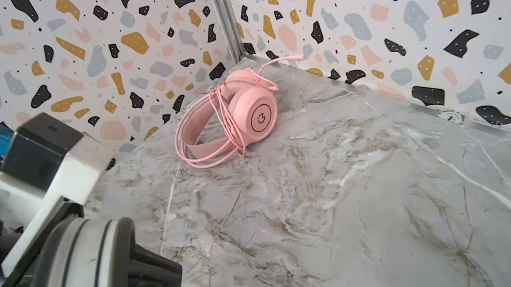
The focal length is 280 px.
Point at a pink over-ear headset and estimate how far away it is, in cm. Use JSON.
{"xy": [241, 101], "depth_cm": 49.6}
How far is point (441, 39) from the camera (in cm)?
42.8
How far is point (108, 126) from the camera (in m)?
0.697
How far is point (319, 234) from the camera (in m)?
0.409
